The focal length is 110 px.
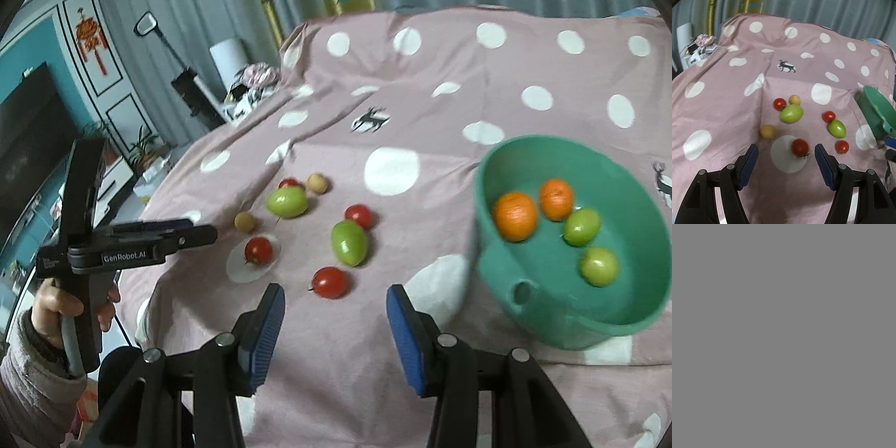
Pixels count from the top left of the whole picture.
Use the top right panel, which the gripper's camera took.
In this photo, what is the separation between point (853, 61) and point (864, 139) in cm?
54.3

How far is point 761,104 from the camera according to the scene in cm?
21.0

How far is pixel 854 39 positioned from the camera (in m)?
0.476

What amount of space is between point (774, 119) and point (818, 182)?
0.149 metres

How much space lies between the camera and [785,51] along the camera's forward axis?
493mm

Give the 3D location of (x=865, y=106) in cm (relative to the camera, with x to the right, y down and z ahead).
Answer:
(22.8, -2.0, 23.6)

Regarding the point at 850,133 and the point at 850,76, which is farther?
the point at 850,76

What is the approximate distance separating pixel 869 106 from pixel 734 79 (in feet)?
1.260

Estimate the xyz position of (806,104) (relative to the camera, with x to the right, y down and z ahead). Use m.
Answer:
(0.056, -0.018, 0.264)

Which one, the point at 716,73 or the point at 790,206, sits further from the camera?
the point at 716,73

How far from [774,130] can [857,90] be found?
35.1 centimetres

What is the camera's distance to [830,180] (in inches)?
2.45

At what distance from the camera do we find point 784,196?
0.122m

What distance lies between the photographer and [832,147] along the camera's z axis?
0.644ft

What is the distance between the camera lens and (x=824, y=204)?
11.6 cm

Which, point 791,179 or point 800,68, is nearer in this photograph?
point 791,179

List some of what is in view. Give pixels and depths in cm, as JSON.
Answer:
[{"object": "pink cloth", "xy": [719, 106], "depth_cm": 20.9}]

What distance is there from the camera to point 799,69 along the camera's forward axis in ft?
1.240
